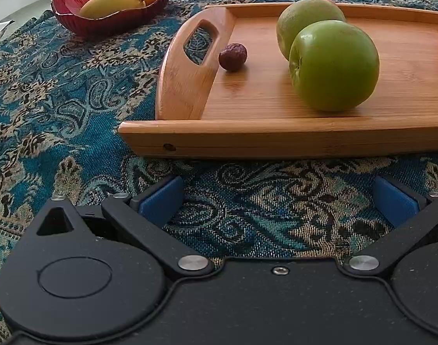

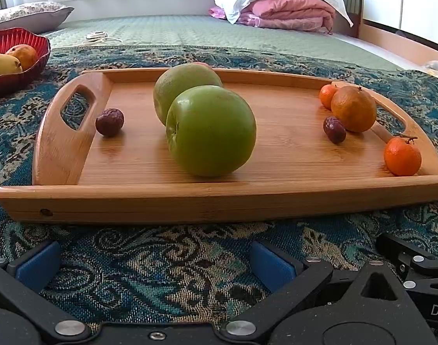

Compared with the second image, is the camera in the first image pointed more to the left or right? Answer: left
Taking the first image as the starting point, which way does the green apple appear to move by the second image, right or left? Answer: left
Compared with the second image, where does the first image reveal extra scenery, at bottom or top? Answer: bottom
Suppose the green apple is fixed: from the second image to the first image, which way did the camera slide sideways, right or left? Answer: left
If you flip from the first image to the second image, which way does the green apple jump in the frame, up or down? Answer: down
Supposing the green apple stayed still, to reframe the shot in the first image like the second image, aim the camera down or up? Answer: up
